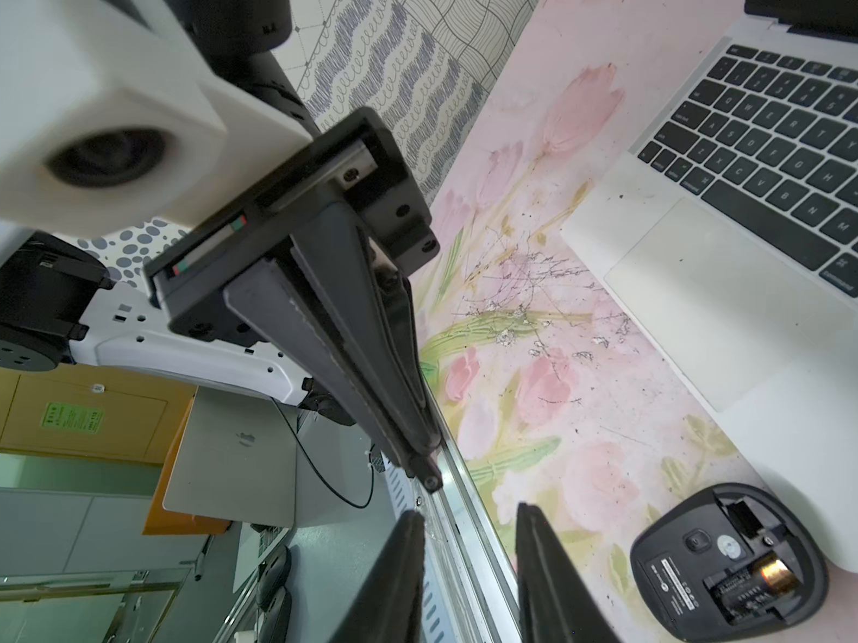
fingertip-to-receiver at (x=429, y=474) lateral offset:
1.3 cm left
remaining stroke from the gripper tips to the receiver at (x=429, y=474):
2.5 cm
